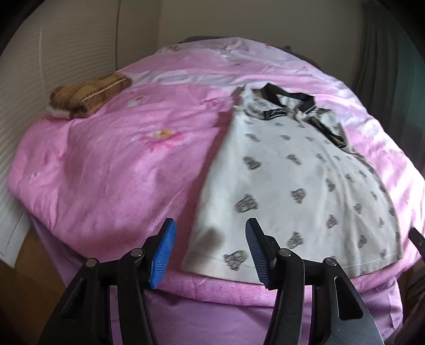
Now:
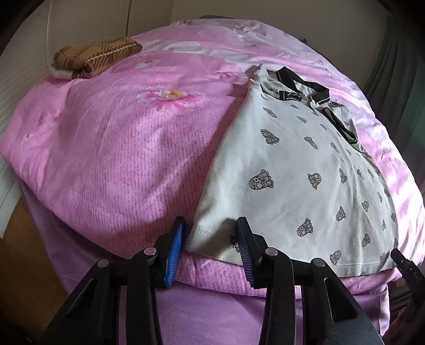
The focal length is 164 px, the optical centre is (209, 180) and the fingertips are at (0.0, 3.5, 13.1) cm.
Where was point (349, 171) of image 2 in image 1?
[337, 178]
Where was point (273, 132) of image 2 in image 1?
[255, 157]
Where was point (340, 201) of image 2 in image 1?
[330, 209]
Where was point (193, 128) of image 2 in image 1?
[183, 165]
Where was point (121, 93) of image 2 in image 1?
[117, 136]
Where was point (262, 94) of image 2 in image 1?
[245, 118]
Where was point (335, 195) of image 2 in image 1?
[323, 204]
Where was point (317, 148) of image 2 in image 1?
[301, 163]
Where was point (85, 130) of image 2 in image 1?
[90, 173]
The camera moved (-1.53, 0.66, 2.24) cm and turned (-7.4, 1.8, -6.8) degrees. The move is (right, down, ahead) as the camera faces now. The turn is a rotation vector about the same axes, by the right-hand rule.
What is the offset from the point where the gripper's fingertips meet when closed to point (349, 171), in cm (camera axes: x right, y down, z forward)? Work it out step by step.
Match in image 1: (337, 178)
Lens distortion: too large to triangulate
Depth by eye ≈ 17.0 cm
Right of the camera ≈ 19.9 cm
Down from the camera ≈ -1.2 cm
From the fingertips = (right, down, depth) - fingertips = (19.9, -1.2, 17.0) - (0.0, 3.5, 13.1) = (19.9, -4.7, 3.9) cm
Between the fingers? no
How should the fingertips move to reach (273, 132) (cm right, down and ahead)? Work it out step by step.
Match in image 1: (255, 157)
Lens distortion: too large to triangulate
Depth by eye ≈ 15.9 cm
Right of the camera ≈ 6.8 cm
Down from the camera ≈ -5.1 cm
From the fingertips = (right, down, depth) - fingertips = (6.8, -5.1, 15.9) - (0.0, 3.5, 13.1) = (6.8, -8.6, 2.8) cm
Between the fingers? no
